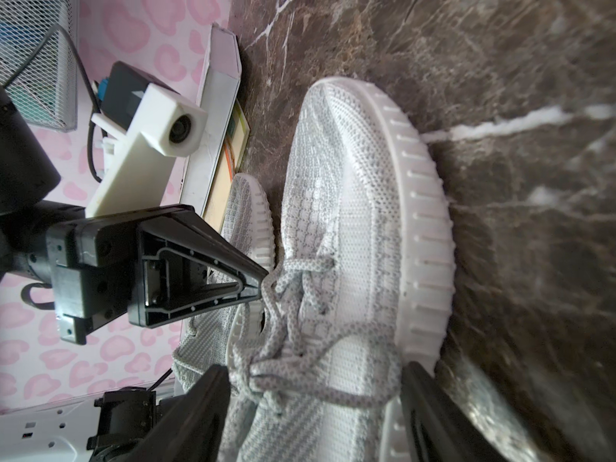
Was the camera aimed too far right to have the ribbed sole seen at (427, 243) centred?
No.
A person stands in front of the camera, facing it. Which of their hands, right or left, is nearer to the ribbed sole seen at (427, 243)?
Left.
